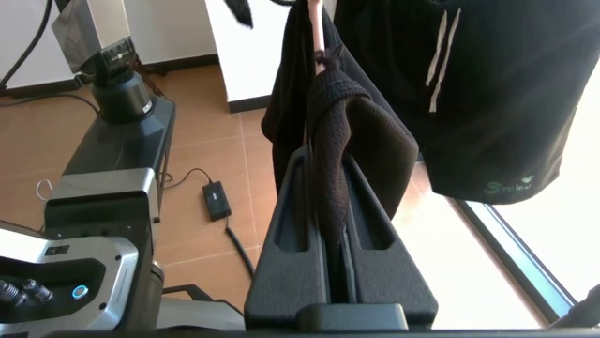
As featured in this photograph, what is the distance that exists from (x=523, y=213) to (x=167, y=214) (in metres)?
1.601

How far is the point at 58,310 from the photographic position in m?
0.344

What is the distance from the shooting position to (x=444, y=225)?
4.328 feet

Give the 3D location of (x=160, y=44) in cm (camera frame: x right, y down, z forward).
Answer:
(-111.5, -101.0, 240.9)

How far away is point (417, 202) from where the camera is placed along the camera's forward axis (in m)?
1.424

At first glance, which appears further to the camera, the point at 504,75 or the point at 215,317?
the point at 215,317

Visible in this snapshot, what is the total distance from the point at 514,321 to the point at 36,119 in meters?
3.034

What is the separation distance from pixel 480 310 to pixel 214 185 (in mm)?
1246

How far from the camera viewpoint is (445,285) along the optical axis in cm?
113.0

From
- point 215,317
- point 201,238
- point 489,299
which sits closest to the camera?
point 215,317

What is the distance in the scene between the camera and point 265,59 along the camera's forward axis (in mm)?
1942

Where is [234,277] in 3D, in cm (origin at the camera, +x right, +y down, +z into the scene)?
(-26.1, 43.5, 122.1)

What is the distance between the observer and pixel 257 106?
2.085 metres

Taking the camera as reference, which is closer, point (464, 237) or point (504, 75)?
point (504, 75)

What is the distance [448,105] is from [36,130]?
2.597m

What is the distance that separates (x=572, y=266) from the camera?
3.552 ft

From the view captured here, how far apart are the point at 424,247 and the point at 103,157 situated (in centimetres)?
118.7

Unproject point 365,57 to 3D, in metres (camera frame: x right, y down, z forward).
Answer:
(0.129, -0.218, 0.586)

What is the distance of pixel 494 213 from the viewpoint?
1309 mm

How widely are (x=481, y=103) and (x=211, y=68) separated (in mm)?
2411

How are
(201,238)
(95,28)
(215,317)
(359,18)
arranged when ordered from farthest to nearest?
(201,238) → (215,317) → (359,18) → (95,28)

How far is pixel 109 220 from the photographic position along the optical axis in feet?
1.414

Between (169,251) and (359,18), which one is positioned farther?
(169,251)
